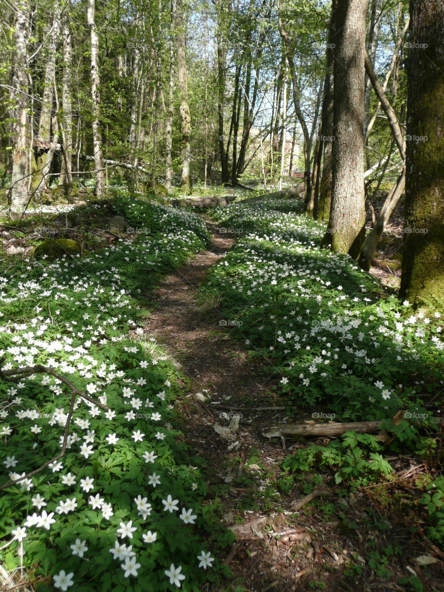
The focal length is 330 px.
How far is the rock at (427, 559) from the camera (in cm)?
231.1
